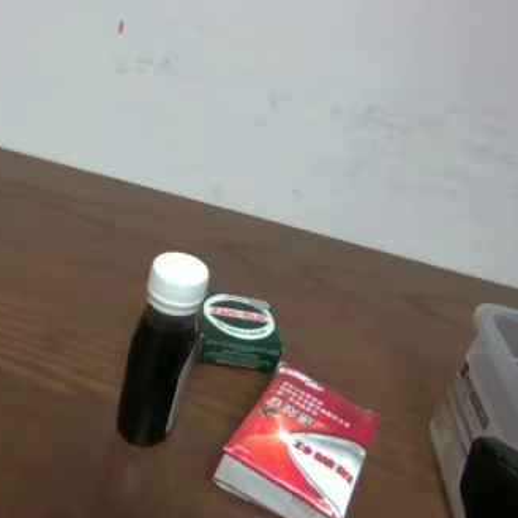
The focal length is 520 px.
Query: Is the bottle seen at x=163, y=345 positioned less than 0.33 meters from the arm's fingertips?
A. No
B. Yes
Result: B.
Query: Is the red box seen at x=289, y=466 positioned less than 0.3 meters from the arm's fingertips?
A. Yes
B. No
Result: A.
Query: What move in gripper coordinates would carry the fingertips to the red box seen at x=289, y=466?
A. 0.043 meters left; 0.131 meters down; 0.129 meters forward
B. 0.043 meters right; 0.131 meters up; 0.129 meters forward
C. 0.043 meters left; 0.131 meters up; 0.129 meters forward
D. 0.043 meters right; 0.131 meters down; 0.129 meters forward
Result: D.
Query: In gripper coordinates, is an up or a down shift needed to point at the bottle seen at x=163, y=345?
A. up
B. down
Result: B.
